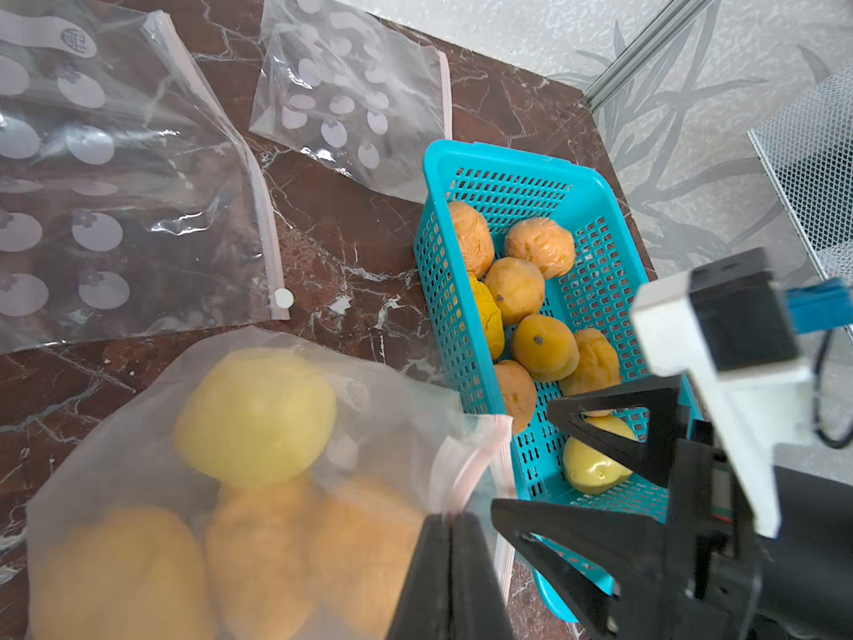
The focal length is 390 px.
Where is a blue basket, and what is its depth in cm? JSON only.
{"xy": [510, 183], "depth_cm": 40.7}
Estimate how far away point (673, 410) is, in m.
0.22
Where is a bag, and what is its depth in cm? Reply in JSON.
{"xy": [355, 88], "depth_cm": 41.7}
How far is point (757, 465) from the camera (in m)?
0.14
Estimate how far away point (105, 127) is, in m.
0.29
